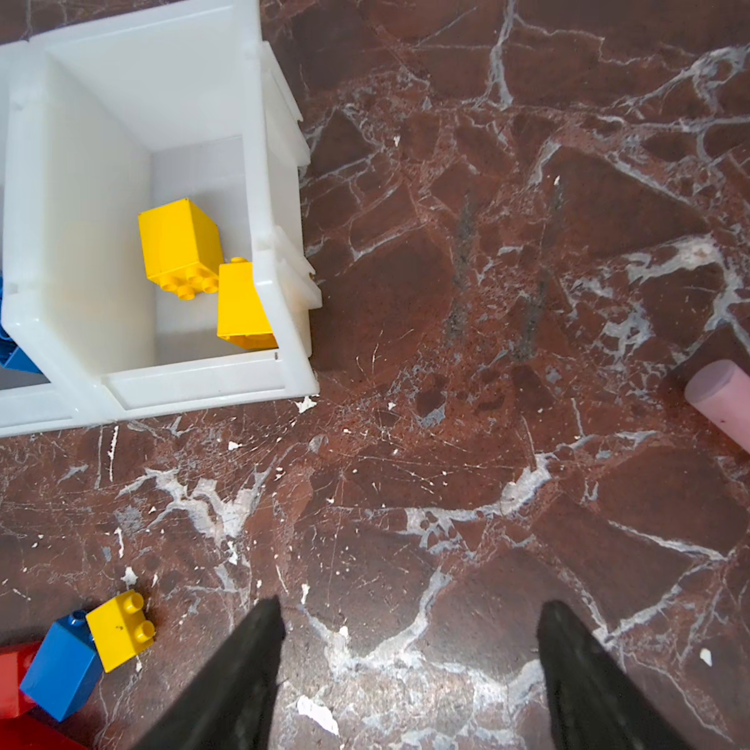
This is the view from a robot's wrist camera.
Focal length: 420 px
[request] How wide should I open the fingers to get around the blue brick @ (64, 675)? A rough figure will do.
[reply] around 4 cm
